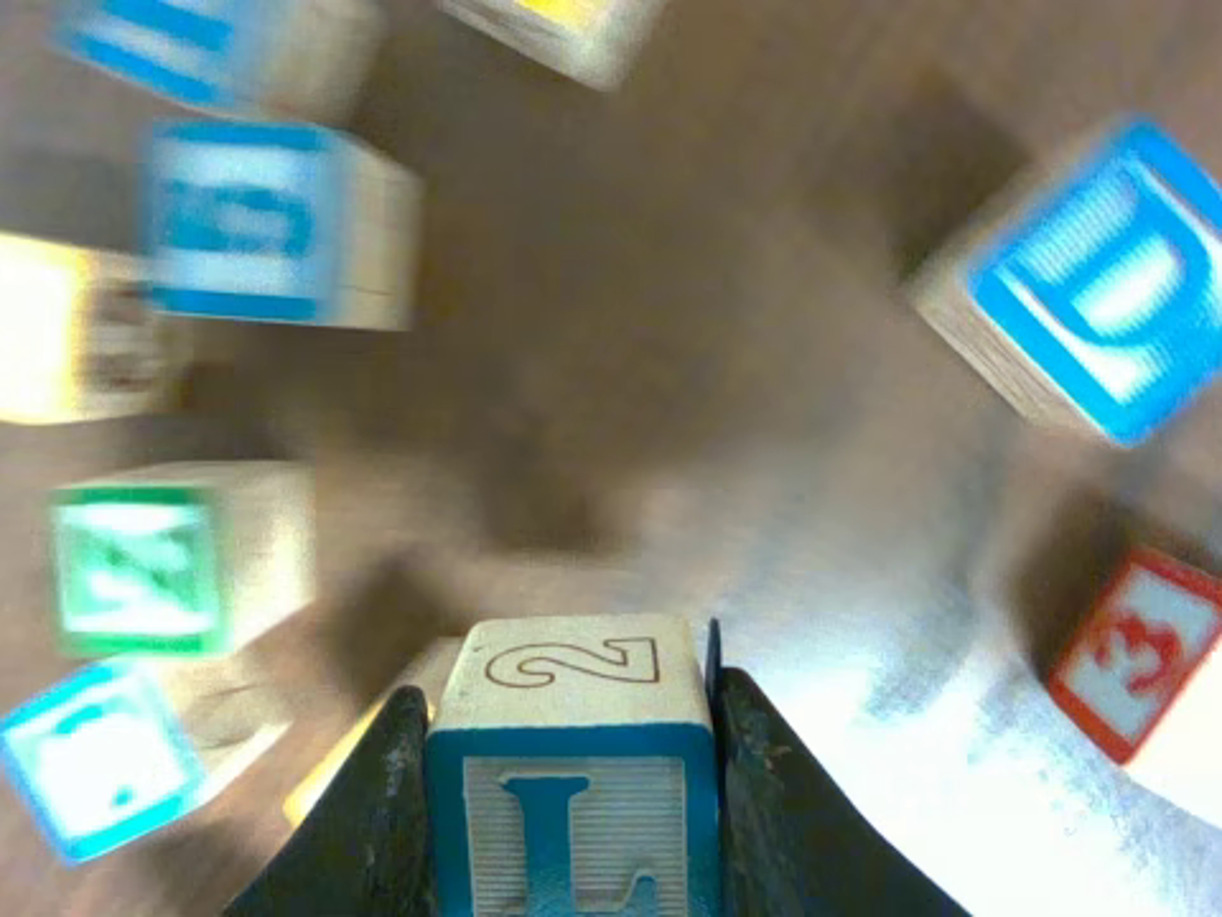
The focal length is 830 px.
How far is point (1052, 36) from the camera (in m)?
0.133
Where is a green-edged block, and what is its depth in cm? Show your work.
Pixel: (184, 536)
Opposite edges: (56, 561), (310, 555)
Apparent size = √((310 − 56)² + (561 − 555)²) = 254 px
True size ≈ 4.5 cm
Distance from the camera = focal length × true size ÷ apparent size = 830 × 4.5 ÷ 254 = 14.7 cm
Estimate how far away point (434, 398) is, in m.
0.159
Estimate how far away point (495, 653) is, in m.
0.101
